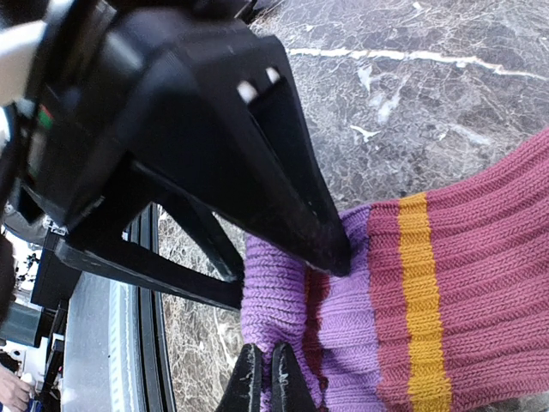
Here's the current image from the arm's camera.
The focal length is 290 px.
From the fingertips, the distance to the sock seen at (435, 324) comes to 5.7 cm.
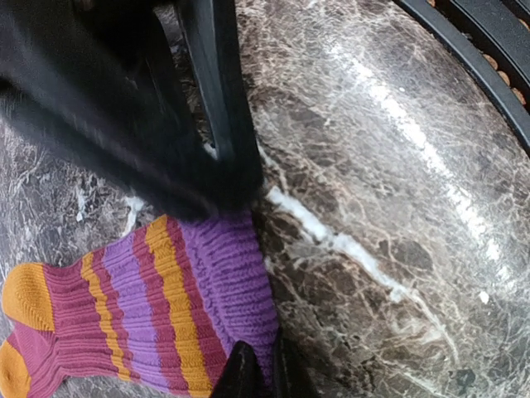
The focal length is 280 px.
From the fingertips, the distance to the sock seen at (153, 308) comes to 4.8 cm.
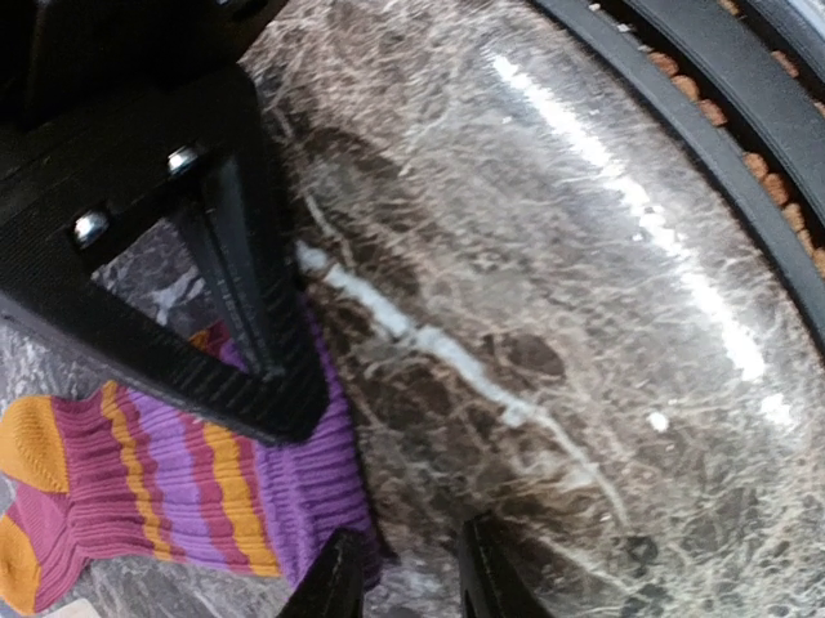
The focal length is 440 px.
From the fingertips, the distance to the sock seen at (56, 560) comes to 21.3 cm.
